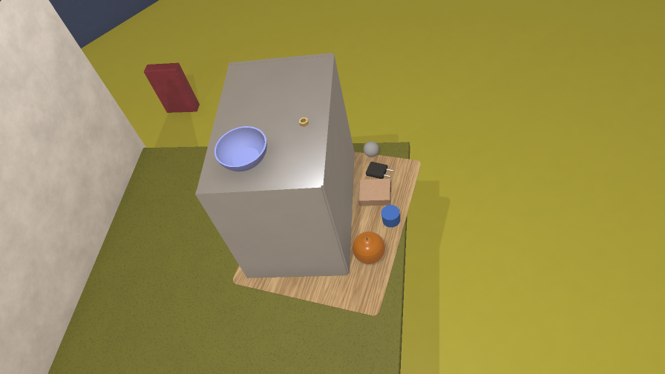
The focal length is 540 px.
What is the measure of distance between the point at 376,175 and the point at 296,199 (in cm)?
40.3

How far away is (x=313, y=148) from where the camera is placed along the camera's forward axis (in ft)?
3.279

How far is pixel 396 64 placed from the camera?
2699mm

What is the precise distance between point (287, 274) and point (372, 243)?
204 millimetres

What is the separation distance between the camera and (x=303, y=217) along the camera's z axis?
102.2 cm

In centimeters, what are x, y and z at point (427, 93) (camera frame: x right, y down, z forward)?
(44.3, -44.0, 254.3)

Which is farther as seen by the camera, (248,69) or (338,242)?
(248,69)

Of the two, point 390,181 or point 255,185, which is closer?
point 255,185

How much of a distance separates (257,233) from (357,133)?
1451 millimetres

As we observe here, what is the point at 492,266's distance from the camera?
196.2 cm

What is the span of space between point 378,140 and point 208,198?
150.8 centimetres

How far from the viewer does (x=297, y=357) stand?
1.105 m

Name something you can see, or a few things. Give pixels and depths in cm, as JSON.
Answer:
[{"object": "cylinder", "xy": [390, 216], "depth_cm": 123.4}, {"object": "ball", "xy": [371, 149], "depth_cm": 135.9}, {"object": "plug", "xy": [377, 170], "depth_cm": 134.1}, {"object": "box", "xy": [375, 192], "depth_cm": 129.2}]

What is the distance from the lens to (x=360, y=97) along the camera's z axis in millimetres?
2599

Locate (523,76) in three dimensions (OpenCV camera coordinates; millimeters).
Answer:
(882, -512, 2506)

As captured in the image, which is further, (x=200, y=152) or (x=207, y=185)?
(x=200, y=152)

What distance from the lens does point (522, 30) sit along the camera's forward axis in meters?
2.697

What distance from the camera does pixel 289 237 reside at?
1.083 m
